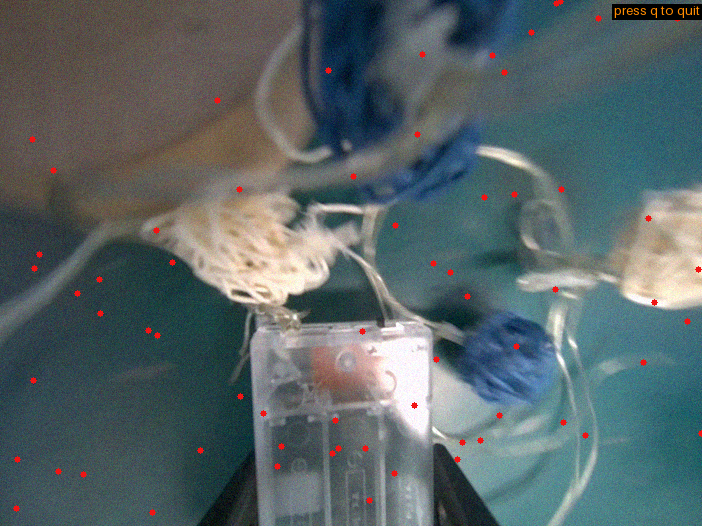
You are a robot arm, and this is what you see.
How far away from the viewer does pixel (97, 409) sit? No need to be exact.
88 mm
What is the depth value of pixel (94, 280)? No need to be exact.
88 mm
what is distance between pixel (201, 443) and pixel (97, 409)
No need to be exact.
33 mm
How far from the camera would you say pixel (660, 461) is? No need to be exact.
126 mm
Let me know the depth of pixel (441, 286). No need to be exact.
106 mm
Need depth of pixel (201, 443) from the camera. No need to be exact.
93 mm
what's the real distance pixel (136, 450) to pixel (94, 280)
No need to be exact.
52 mm
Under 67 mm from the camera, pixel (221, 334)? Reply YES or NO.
NO
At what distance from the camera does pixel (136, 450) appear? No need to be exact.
90 mm
